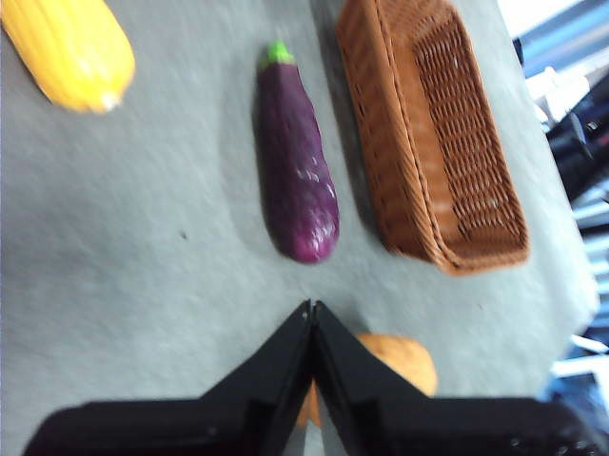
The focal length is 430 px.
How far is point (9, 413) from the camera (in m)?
0.165
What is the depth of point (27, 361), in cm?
17.4
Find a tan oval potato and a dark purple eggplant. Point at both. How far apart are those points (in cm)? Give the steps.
Tan oval potato: pixel (399, 355), depth ≈ 25.4 cm
Dark purple eggplant: pixel (296, 166), depth ≈ 27.0 cm
Gap across the image ≈ 12.9 cm
Depth gap = 27.0 - 25.4 = 1.6 cm
Total distance = √(gap across the image² + depth gap²) = √(12.9² + 1.6²) = 13.0 cm
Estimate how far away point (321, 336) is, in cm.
10.5
